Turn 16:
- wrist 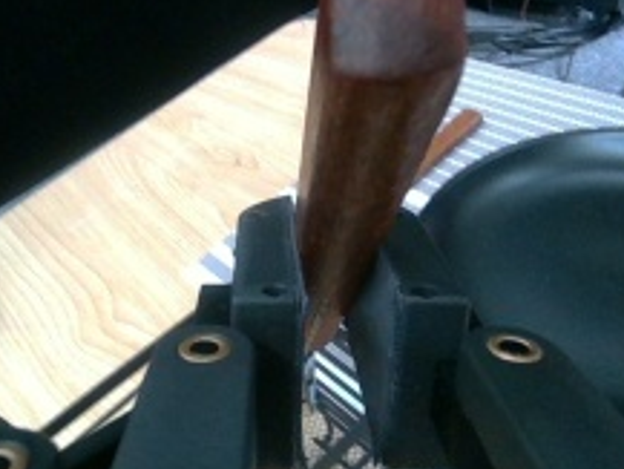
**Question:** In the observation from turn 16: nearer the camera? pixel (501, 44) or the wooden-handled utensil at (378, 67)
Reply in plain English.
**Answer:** The wooden-handled utensil at (378, 67) is closer.

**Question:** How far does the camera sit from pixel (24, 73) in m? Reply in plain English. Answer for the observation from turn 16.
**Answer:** Around 1.063 m.

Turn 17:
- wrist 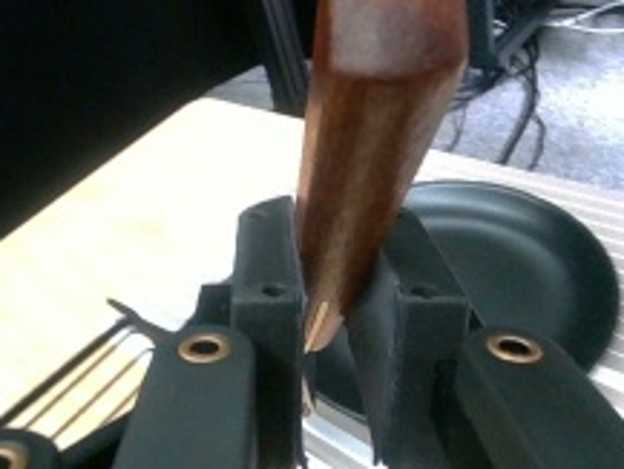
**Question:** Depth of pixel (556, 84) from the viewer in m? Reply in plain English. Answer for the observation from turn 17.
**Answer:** 1.664 m, roughly.

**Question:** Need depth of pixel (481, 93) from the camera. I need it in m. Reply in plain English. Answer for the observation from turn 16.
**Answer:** Close to 0.498 m.

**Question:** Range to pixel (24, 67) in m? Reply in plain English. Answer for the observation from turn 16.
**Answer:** Roughly 1.059 m.

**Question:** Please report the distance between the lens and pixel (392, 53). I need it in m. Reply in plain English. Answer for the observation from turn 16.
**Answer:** Approximately 0.053 m.

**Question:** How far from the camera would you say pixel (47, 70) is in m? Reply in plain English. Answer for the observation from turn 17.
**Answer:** It's roughly 1.206 m from the lens.

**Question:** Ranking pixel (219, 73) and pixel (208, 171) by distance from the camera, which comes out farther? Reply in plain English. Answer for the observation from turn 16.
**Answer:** I think pixel (219, 73).

